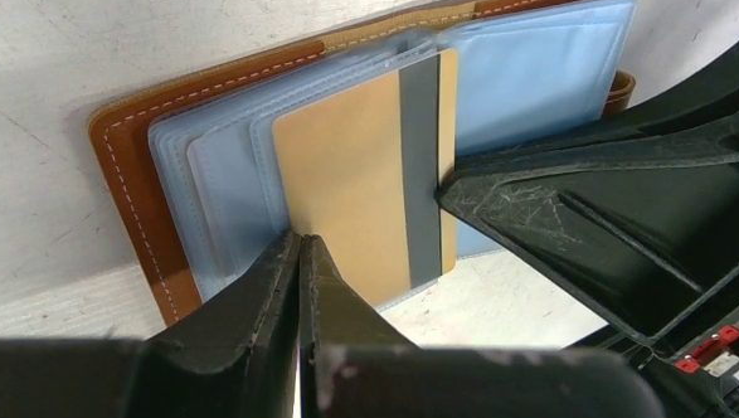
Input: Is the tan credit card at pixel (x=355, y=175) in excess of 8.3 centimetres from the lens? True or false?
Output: true
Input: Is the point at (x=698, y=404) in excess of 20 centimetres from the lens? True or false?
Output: true
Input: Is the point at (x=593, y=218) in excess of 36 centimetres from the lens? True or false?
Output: false
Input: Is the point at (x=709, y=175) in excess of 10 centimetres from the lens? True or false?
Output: true
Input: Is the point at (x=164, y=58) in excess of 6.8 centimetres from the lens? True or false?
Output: true
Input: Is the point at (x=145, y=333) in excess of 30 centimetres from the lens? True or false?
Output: false
